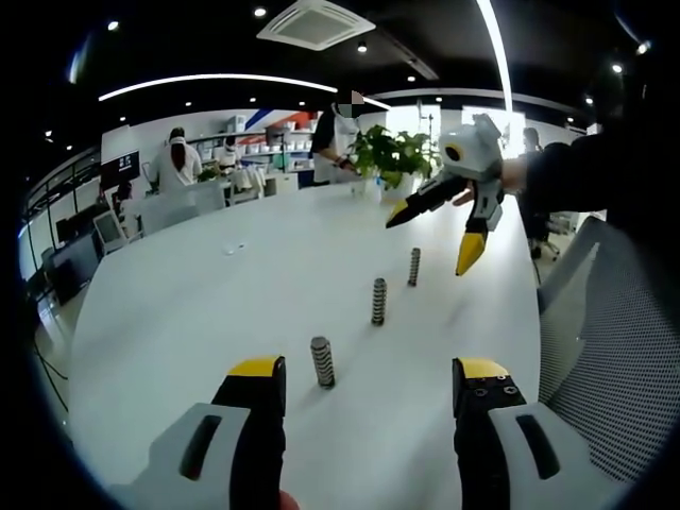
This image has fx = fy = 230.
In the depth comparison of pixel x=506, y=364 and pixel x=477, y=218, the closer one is pixel x=506, y=364.
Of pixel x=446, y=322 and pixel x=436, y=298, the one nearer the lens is pixel x=446, y=322.
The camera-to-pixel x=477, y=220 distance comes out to 23.0 cm.
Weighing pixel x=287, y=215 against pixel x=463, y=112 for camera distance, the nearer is pixel x=287, y=215.
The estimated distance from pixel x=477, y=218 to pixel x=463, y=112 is 450.1 cm.
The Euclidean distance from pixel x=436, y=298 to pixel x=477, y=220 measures 12.7 cm.
